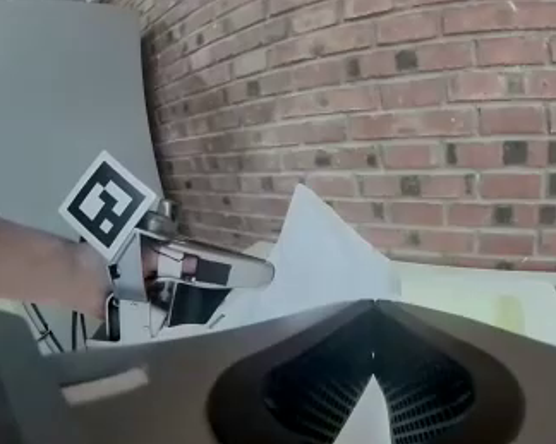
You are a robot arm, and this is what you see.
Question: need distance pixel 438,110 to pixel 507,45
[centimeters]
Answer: I get 16.2cm.

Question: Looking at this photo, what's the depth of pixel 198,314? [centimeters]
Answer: 28.9cm, roughly.

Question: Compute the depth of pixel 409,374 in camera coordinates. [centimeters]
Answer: Close to 7.5cm.

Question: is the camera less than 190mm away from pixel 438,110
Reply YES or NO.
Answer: NO

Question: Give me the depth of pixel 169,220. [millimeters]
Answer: Roughly 279mm from the viewpoint.

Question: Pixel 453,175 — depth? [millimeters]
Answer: Around 376mm.

